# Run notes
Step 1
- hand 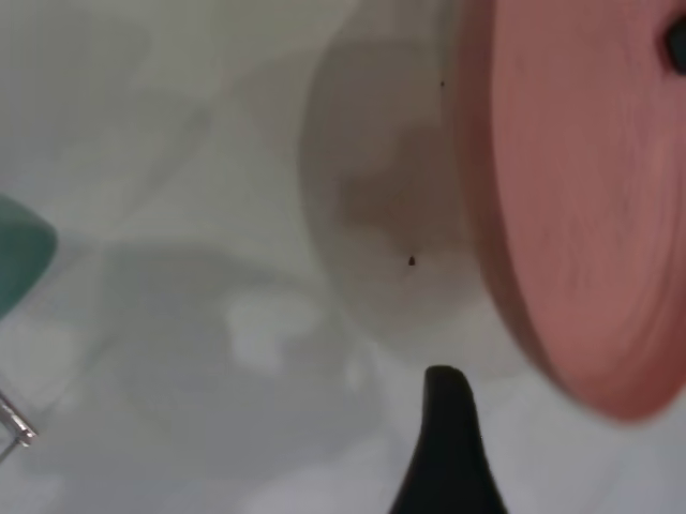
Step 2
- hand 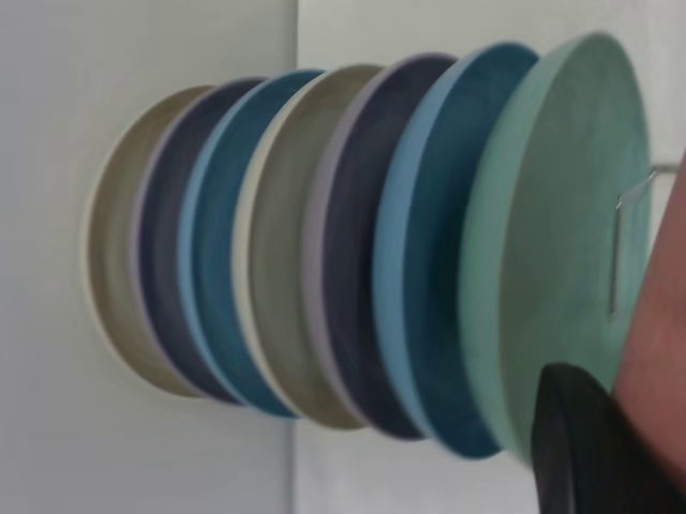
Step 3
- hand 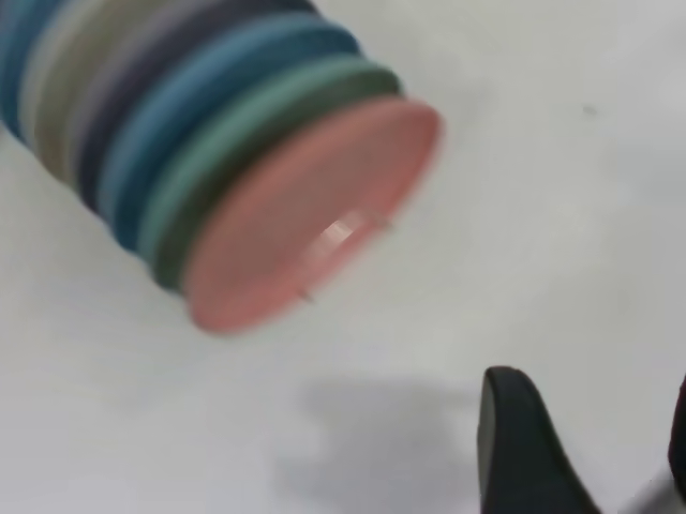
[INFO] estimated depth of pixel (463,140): 21in
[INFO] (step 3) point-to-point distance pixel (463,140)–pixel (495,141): 1in
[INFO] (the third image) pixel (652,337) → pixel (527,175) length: 6in
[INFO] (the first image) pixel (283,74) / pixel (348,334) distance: 5in
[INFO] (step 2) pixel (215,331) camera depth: 13in
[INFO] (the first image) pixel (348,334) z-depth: 12in
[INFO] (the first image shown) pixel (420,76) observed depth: 13in
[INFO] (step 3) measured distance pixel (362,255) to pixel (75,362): 9in
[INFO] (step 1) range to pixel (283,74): 12in
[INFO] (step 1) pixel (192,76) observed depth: 11in
